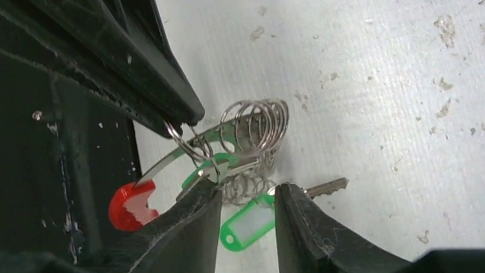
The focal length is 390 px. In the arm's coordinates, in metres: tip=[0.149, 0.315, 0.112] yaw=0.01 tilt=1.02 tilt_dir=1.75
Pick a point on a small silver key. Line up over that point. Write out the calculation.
Small silver key: pixel (327, 188)
Spot straight below the gripper: (292, 191)
Error right in the image ≈ 0.023 m
Error up in the image ≈ 0.002 m
Image right, in the arm's axes = (cos(yaw), sin(yaw)) = (cos(0.01), sin(0.01)) = (1.000, 0.010)
Image up, in the arm's axes = (-sin(yaw), cos(yaw)) = (-0.010, 1.000)
Move = error right × image right + error up × image up = 0.023 × (1.000, 0.010) + 0.002 × (-0.010, 1.000) = (0.023, 0.002) m
Goal = tip + move = (0.149, 0.315) + (0.023, 0.002) = (0.172, 0.317) m
Length of the move = √(0.023² + 0.002²) = 0.023 m
Already lined up (within 0.02 m)? 0.023 ≥ 0.02, so no
